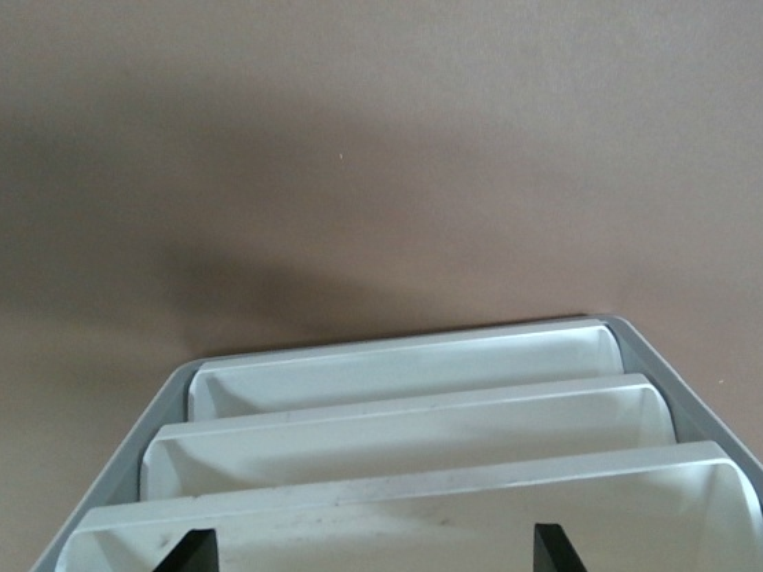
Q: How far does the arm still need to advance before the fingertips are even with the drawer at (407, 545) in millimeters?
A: about 42mm
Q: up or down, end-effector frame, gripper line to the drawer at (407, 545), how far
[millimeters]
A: 23mm down
